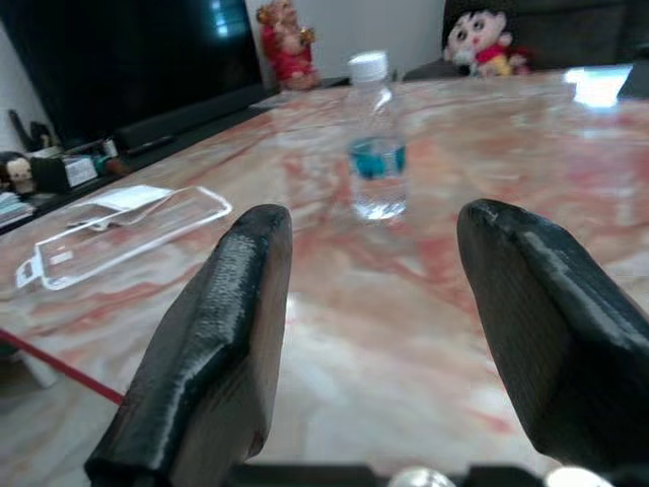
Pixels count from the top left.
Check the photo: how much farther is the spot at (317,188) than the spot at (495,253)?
389 millimetres
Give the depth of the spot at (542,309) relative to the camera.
63 millimetres
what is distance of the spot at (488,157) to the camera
469 millimetres
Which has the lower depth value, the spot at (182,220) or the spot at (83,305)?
The spot at (83,305)
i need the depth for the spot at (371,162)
347 millimetres
